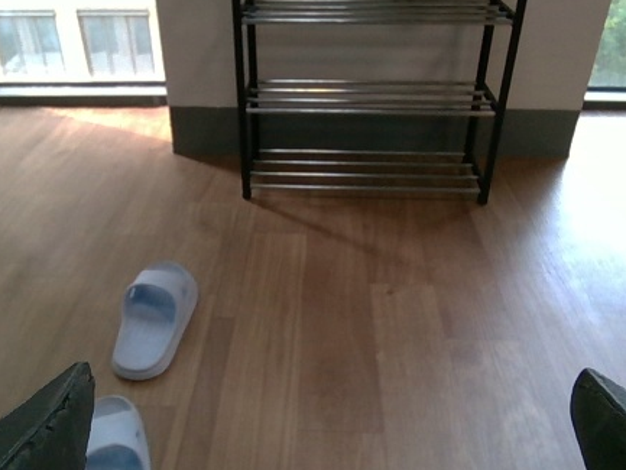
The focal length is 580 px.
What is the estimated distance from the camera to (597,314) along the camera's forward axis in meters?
0.92

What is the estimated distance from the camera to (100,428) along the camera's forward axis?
63.2 centimetres

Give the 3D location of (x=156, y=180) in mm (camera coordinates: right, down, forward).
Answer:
(-351, -123, 1284)

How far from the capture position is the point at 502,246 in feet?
3.59

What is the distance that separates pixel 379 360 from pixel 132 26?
127.1 centimetres

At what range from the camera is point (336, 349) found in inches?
33.00

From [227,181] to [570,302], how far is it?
72.9 centimetres

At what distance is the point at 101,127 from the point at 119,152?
0.18 m

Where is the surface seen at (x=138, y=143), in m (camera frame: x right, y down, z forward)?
(-0.448, -0.233, 1.460)

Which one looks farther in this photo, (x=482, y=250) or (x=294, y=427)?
(x=482, y=250)

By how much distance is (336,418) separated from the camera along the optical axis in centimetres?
73.0

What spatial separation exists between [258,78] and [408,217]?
1.517 feet

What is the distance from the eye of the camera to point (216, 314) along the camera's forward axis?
2.934 feet

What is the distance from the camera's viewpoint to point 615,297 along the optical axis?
0.96 meters

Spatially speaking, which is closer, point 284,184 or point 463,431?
point 463,431

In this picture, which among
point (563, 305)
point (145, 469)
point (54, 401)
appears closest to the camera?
point (54, 401)

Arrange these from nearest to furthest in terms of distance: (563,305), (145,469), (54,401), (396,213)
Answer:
(54,401) < (145,469) < (563,305) < (396,213)

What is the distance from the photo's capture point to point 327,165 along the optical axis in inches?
53.72

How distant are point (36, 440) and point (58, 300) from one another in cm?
92.1

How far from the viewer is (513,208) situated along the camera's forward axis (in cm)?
122.8

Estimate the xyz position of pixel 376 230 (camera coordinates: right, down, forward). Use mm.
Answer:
(122, -8, 1127)

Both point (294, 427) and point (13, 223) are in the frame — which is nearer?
point (294, 427)

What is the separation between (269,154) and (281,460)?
2.827 ft
